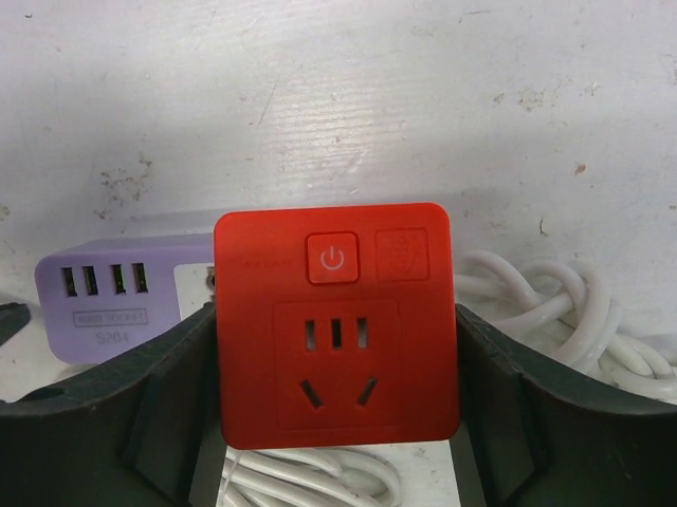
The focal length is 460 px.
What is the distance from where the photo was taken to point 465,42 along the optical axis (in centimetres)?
18.8

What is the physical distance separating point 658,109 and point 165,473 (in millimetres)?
217

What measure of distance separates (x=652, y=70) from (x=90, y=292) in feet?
0.82

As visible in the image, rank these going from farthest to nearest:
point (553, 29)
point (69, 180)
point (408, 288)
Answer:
1. point (69, 180)
2. point (553, 29)
3. point (408, 288)

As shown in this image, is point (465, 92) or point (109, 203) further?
point (109, 203)

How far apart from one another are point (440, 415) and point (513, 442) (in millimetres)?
31

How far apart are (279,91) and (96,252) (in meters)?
0.10

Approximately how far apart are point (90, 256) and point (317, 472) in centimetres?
13.8

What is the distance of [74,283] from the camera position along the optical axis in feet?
0.63

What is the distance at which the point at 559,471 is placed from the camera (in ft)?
0.20

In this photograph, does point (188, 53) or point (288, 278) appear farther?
point (188, 53)

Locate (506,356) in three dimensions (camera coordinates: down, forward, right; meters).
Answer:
(0.021, 0.093, 0.034)

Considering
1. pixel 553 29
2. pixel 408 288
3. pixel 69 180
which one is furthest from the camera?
pixel 69 180

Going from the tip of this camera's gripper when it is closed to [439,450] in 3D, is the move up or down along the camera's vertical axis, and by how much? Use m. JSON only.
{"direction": "down", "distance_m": 0.078}

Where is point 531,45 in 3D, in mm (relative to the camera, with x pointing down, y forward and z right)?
(-85, 185, 79)

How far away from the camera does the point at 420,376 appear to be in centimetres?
10.8

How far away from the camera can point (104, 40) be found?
0.663 ft

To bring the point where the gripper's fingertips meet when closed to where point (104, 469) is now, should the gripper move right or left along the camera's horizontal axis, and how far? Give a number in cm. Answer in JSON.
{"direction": "left", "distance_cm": 3.4}

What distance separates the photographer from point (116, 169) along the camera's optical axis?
0.21 m

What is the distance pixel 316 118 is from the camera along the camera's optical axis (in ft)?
0.65

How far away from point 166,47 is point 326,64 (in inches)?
2.77

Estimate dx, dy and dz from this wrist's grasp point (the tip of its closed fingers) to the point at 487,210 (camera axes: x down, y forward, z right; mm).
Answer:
(-37, 50, 65)

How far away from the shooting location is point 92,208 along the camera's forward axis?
21.7cm

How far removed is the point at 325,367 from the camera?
109 millimetres

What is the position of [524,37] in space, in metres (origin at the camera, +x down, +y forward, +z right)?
(-0.089, 0.185, 0.076)

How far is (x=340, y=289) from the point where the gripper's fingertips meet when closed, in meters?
0.04
